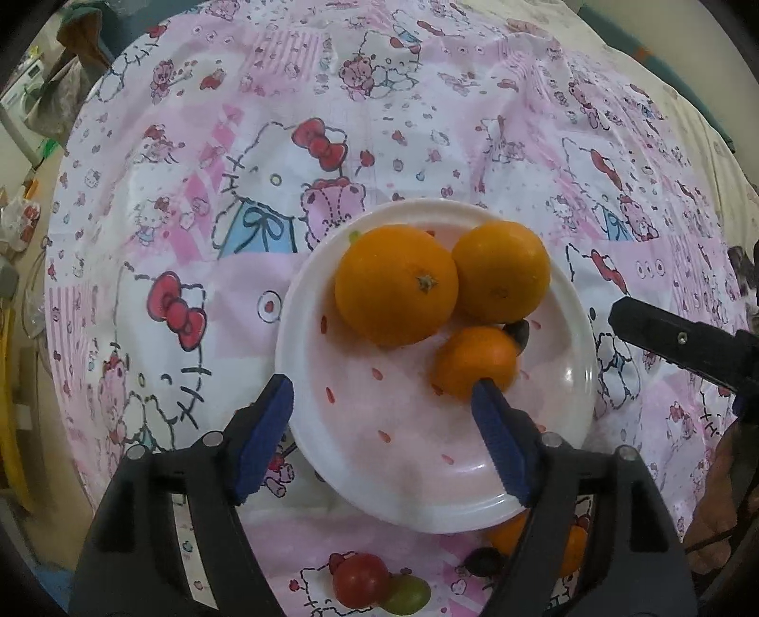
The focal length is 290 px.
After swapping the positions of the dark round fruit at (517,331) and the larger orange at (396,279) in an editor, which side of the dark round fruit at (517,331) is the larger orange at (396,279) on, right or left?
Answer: right
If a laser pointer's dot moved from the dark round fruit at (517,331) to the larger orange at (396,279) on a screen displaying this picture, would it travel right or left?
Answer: left
